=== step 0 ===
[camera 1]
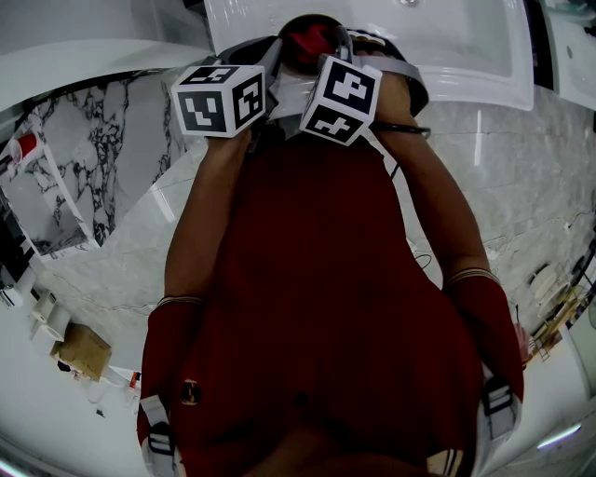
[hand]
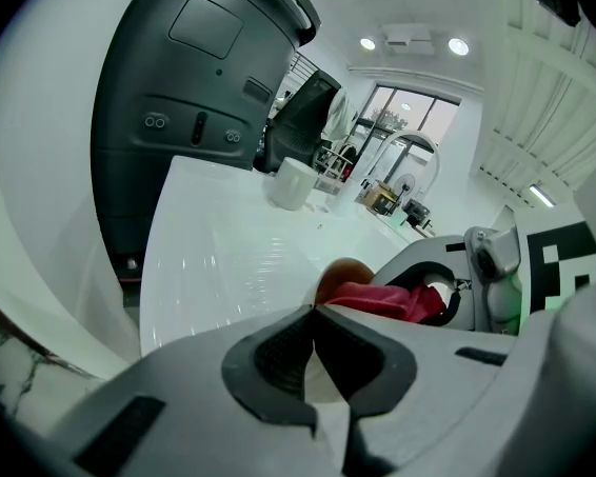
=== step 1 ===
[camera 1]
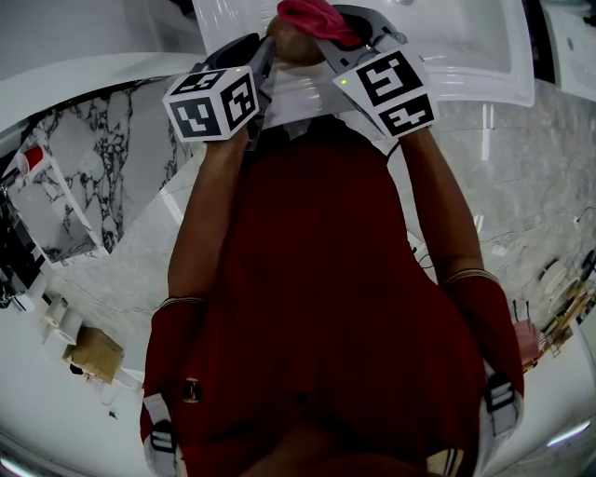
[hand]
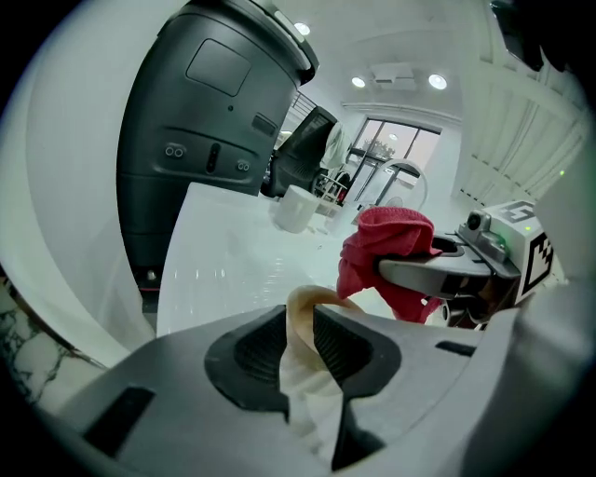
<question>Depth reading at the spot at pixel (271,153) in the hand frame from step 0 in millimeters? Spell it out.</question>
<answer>Seven hundred ninety millimetres.</answer>
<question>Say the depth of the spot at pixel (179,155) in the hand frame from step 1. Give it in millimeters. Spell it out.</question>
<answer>Two hundred eighty-six millimetres.</answer>
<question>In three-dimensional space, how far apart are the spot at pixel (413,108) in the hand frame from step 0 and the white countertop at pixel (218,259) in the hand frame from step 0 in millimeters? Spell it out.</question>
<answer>Six thousand three hundred seventy-eight millimetres.</answer>
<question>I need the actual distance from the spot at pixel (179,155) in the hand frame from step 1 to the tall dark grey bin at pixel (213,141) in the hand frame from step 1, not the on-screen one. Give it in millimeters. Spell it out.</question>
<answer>One hundred eight millimetres.</answer>
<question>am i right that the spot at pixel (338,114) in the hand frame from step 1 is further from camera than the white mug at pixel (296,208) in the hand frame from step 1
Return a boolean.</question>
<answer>True</answer>
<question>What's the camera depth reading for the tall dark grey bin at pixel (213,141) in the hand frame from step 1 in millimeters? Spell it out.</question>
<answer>Three hundred thirty-two millimetres.</answer>
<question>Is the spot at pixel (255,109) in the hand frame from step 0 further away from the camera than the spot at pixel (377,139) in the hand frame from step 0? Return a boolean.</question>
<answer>False</answer>
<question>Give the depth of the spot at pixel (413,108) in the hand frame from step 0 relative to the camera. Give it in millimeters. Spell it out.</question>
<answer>Three thousand three hundred fifty-one millimetres.</answer>
